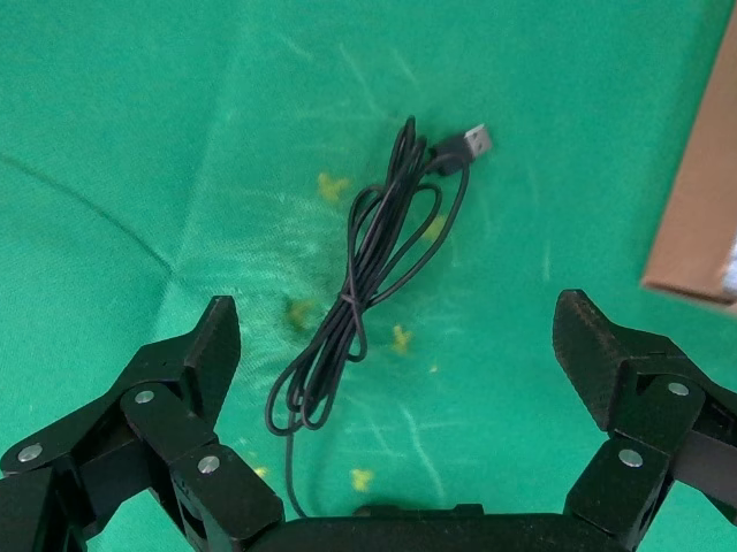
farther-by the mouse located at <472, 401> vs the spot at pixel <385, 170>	Not in view.
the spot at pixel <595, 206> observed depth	25.8 cm.
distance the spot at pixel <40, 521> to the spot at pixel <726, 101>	31.9 cm.
